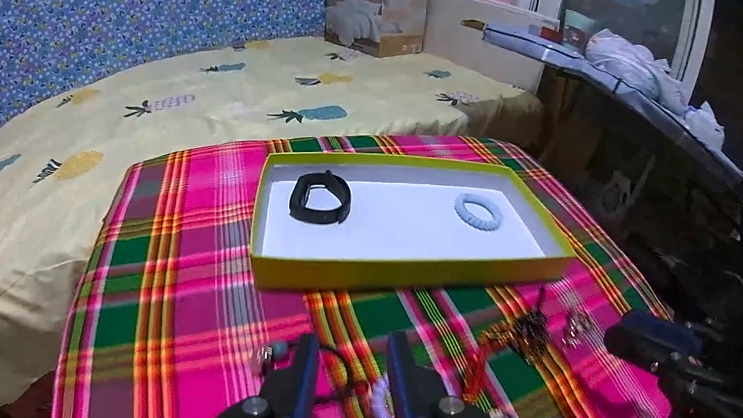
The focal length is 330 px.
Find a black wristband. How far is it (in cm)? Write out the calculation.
Location: (329, 181)
Endpoints: (290, 197), (350, 197)
Size in pixels = 350 - 290 = 60 px
Physical size ≈ 5.5 cm
Depth = focal length × physical size / size in pixels = 330 × 5.5 / 60 = 30.2 cm
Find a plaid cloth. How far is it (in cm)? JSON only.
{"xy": [168, 320], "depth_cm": 20.6}
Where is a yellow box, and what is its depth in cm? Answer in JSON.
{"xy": [441, 176], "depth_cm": 35.6}
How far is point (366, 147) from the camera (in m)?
0.406
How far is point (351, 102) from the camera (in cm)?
74.4
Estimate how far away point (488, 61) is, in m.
1.152
